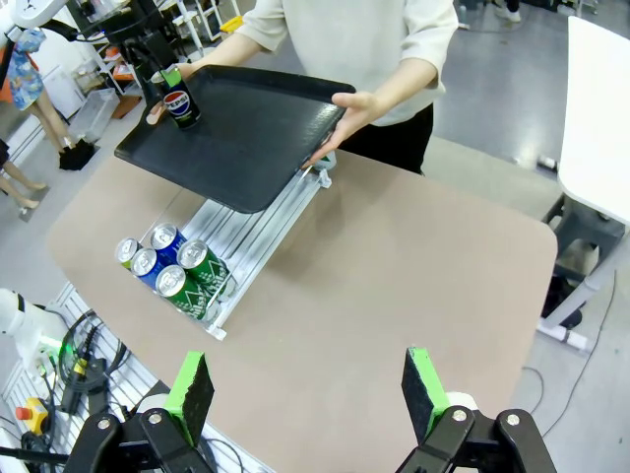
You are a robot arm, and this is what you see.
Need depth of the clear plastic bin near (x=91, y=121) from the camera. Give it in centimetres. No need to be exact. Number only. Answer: 260
